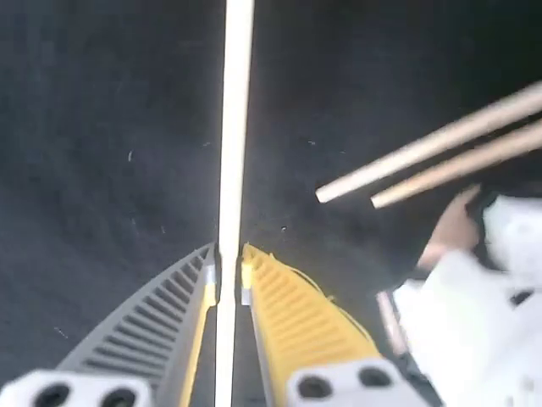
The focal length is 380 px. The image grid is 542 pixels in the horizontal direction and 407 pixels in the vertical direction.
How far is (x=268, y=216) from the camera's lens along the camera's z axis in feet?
0.555

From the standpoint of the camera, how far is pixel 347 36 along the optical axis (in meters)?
0.141

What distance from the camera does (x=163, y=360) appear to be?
0.083 meters

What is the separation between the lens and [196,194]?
0.536 feet

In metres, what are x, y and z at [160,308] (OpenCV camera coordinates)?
(-0.025, 0.028, 0.097)

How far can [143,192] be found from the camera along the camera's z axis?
16.2cm

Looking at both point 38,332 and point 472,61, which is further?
point 38,332

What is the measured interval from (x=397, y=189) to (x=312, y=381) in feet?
0.375

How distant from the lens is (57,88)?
144mm

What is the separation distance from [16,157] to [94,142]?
33mm

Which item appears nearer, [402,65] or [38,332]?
[402,65]

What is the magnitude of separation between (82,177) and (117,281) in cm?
5.3

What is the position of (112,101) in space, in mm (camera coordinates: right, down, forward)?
(-57, -37, 147)

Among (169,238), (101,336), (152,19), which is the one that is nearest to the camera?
(101,336)

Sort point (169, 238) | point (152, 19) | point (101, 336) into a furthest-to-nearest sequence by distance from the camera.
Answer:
point (169, 238)
point (152, 19)
point (101, 336)

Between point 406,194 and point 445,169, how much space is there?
1.9cm

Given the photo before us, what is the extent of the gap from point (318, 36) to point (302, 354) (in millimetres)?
109

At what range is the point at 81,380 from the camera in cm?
7.0

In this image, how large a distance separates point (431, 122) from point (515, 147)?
0.040 meters

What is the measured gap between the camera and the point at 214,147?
6.14 inches

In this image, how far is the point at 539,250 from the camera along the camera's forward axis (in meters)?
0.169

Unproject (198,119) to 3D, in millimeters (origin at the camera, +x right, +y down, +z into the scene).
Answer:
(-25, -31, 150)

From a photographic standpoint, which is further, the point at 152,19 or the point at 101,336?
the point at 152,19
